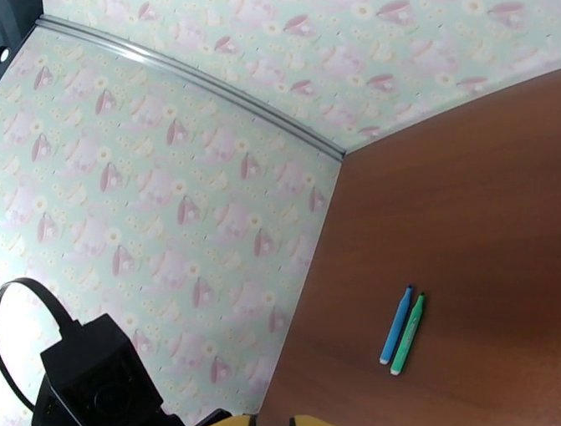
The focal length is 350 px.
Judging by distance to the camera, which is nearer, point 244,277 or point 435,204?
point 435,204

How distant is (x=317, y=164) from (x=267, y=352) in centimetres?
49.8

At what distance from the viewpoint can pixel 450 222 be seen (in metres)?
0.481

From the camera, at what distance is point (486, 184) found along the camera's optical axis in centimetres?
44.1

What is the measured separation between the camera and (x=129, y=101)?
75.5 centimetres

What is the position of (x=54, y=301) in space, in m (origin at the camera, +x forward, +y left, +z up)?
(0.145, 0.113, -0.042)

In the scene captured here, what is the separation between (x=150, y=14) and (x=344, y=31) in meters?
0.415

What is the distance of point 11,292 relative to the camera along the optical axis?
0.585m

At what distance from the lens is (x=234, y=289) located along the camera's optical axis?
31.53 inches

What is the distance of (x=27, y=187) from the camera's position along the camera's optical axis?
0.633 m

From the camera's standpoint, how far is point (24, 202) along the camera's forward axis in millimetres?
628

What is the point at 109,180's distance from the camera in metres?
0.719

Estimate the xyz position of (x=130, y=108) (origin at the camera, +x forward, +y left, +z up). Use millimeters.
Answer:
(754, 354, 256)

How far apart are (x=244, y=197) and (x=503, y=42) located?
2.164 feet

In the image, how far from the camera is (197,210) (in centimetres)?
79.3

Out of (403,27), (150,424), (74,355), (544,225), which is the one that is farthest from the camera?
(403,27)

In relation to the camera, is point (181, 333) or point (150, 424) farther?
point (181, 333)

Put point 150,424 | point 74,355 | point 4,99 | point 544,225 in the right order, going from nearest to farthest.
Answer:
point 74,355, point 150,424, point 544,225, point 4,99

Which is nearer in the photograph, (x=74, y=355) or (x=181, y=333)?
(x=74, y=355)

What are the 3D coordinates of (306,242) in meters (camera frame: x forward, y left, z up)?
(0.890, -0.065, -0.075)

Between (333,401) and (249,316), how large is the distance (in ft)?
1.085

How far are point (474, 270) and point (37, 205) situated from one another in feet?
2.735

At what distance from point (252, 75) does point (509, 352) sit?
0.734 meters
